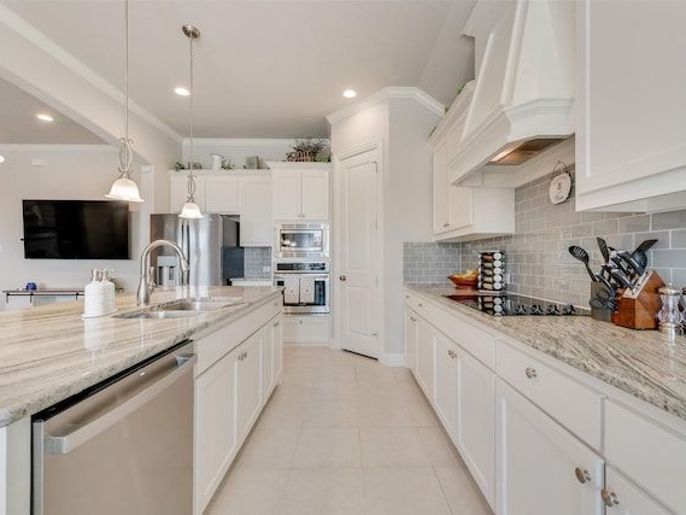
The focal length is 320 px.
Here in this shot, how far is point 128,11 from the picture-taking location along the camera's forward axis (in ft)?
7.66

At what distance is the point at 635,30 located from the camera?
0.88 meters

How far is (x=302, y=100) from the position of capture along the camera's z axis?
3.61m

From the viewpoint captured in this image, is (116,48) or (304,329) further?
(304,329)

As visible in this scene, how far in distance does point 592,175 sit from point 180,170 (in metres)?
4.82

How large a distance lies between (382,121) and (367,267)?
5.28 feet

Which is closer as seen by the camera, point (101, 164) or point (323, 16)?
point (323, 16)

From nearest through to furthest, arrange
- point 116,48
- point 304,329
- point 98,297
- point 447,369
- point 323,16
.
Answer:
point 98,297 < point 447,369 < point 323,16 < point 116,48 < point 304,329

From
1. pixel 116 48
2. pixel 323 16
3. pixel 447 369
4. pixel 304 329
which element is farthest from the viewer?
pixel 304 329

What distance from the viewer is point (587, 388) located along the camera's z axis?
30.9 inches

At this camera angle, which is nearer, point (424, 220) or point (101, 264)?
point (424, 220)

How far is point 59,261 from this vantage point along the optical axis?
4733mm

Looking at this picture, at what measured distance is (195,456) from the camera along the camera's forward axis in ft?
4.07

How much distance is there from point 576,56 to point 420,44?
1.85 metres

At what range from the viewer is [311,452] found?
1846mm

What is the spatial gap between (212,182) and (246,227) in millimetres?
784

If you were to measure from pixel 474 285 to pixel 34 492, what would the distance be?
2740 millimetres

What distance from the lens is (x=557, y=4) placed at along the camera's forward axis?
1.29 m

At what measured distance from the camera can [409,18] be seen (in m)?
2.36

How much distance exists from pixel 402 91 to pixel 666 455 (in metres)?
3.48

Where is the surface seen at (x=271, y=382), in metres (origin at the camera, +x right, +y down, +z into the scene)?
(-0.54, 0.96, 2.44)

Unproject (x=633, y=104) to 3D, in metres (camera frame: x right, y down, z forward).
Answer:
(0.85, -0.44, 0.90)

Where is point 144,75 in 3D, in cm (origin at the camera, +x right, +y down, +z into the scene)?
(-194, -178, 316)
